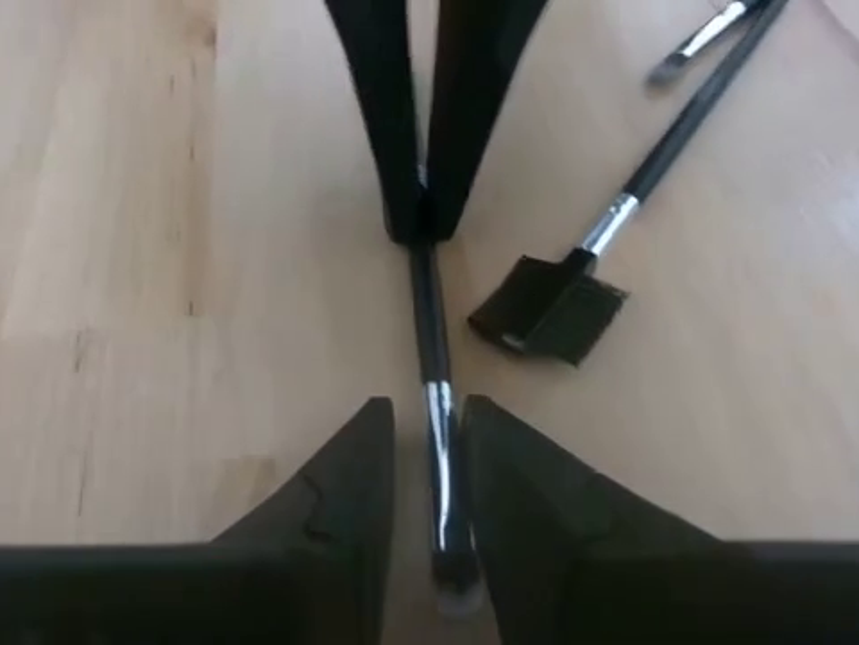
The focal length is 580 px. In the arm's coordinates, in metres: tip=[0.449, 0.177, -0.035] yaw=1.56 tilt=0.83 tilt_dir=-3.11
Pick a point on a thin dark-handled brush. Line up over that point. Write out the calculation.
Thin dark-handled brush: pixel (548, 314)
Spot straight below the gripper: (434, 423)
Error right in the picture ~ 0.022 m
Error up in the picture ~ 0.017 m
Picture right, in the arm's axes = (cos(yaw), sin(yaw)) = (cos(1.56), sin(1.56)) = (0.011, 1.000)
Picture up, in the arm's axes = (-sin(yaw), cos(yaw)) = (-1.000, 0.011)
Move = error right * picture right + error up * picture up = 0.022 * (0.011, 1.000) + 0.017 * (-1.000, 0.011) = (-0.017, 0.022) m
Target = tip + move = (0.449, 0.177) + (-0.017, 0.022) = (0.432, 0.199) m
Length of the move = sqrt((-0.017)**2 + 0.022**2) = 0.028 m
Lined up to begin with (within 0.02 m)? 0.028 >= 0.02, so no
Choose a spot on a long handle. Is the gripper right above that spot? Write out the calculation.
Long handle: pixel (659, 167)
Spot straight below the gripper: (434, 423)
Error right in the picture ~ 0.048 m
Error up in the picture ~ 0.051 m
Picture right, in the arm's axes = (cos(yaw), sin(yaw)) = (cos(1.56), sin(1.56)) = (0.011, 1.000)
Picture up, in the arm's axes = (-sin(yaw), cos(yaw)) = (-1.000, 0.011)
Move = error right * picture right + error up * picture up = 0.048 * (0.011, 1.000) + 0.051 * (-1.000, 0.011) = (-0.050, 0.049) m
Target = tip + move = (0.449, 0.177) + (-0.050, 0.049) = (0.399, 0.226) m
Length of the move = sqrt((-0.050)**2 + 0.049**2) = 0.070 m
Lined up (within 0.02 m)? 0.070 >= 0.02, so no
